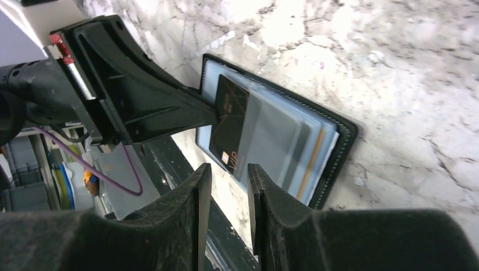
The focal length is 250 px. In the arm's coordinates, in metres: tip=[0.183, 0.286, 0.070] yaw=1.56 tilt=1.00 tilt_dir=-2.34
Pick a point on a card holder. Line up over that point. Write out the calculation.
Card holder: pixel (243, 77)
Where the gripper would land: (278, 151)
Offset right in the image ≈ -0.041 m
Offset up in the image ≈ 0.052 m
Image right, in the arm's axes = (cos(yaw), sin(yaw)) = (cos(1.56), sin(1.56)) = (0.011, 1.000)
Image up, in the arm's axes = (-sin(yaw), cos(yaw)) = (-1.000, 0.011)
Move = offset right · image right + offset up · image up = -0.041 · (0.011, 1.000) + 0.052 · (-1.000, 0.011) = (-0.052, -0.040) m
Target = tip + move = (0.183, 0.286) + (-0.052, -0.040) = (0.131, 0.246) m
Length of the move = √((-0.052)² + (-0.040)²) = 0.066 m
Lined up to begin with (within 0.02 m)? 0.066 ≥ 0.02, so no
